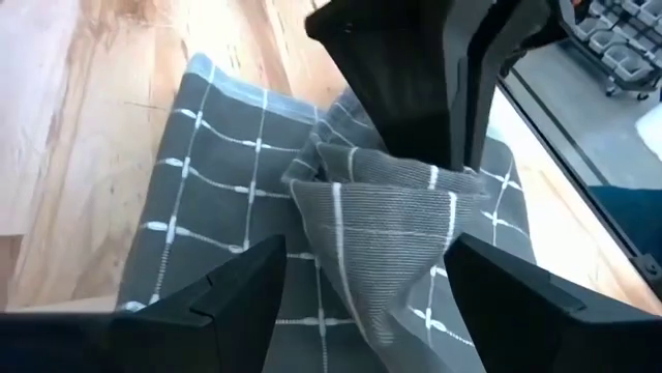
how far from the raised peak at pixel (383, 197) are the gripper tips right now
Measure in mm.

roughly 22 mm

